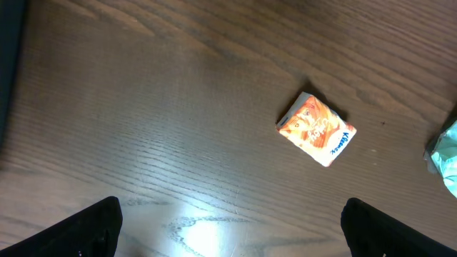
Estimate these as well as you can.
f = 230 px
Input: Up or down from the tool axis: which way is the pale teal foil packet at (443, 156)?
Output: Down.
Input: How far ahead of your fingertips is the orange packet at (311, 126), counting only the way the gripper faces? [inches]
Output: Approximately 6.0 inches.
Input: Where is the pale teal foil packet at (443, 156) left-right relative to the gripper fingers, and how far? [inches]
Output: Right 10.5 inches.
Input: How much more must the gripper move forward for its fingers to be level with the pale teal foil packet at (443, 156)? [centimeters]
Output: Approximately 17.2 centimeters.
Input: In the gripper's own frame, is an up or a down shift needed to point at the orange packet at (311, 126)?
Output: Down.
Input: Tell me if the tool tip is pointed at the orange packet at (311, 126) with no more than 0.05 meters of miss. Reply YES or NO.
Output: NO.
